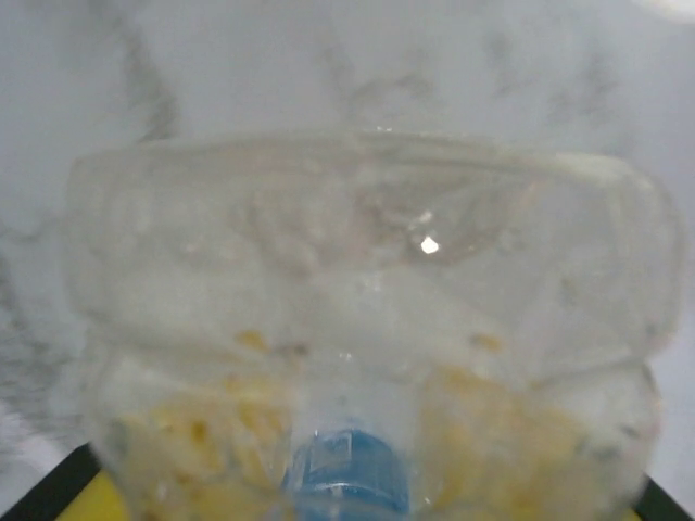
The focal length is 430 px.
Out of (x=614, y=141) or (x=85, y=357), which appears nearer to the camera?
(x=85, y=357)

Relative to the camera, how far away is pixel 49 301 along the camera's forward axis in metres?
0.11

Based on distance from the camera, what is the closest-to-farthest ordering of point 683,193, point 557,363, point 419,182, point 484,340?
point 419,182
point 484,340
point 557,363
point 683,193

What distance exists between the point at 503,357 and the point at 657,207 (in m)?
0.12

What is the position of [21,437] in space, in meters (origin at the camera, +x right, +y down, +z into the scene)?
(-0.085, 0.047, 0.111)

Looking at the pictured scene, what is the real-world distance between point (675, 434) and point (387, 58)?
0.943 feet

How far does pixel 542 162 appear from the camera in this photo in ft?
0.60

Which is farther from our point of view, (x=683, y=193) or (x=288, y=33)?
(x=683, y=193)

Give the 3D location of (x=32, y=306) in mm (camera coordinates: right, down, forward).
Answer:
(-80, 12, 108)

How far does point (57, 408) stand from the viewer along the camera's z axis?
0.11 m

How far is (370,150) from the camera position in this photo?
0.14 meters

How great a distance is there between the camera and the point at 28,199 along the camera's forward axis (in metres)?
0.10

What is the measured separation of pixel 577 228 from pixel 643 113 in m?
0.07

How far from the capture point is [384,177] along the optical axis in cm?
14.9

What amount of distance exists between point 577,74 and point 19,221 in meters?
0.21

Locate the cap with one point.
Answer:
(350, 478)

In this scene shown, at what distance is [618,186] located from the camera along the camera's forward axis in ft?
0.68

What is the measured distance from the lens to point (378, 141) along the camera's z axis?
14.4cm
